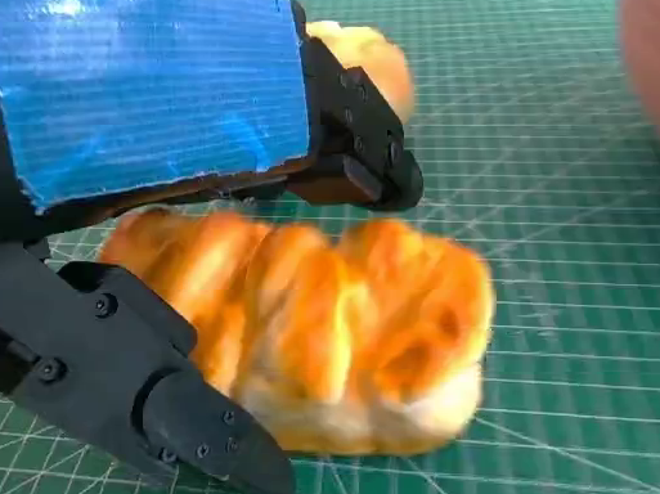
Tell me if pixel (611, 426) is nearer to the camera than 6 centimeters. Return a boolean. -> false
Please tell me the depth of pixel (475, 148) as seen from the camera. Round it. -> 23 centimeters
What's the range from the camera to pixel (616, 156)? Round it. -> 22 centimeters
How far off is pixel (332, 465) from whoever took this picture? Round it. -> 13 centimeters
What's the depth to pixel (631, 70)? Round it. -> 19 centimeters
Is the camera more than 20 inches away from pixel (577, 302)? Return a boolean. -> false
